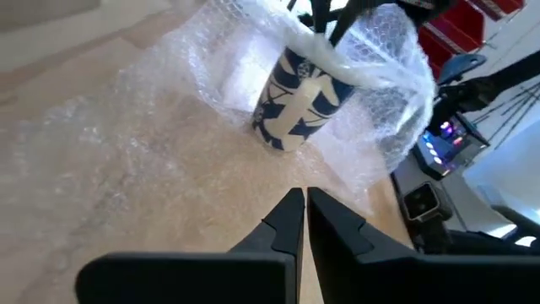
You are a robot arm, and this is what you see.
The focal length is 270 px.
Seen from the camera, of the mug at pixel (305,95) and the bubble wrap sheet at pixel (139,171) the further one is the mug.
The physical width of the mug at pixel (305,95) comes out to 0.074 m.
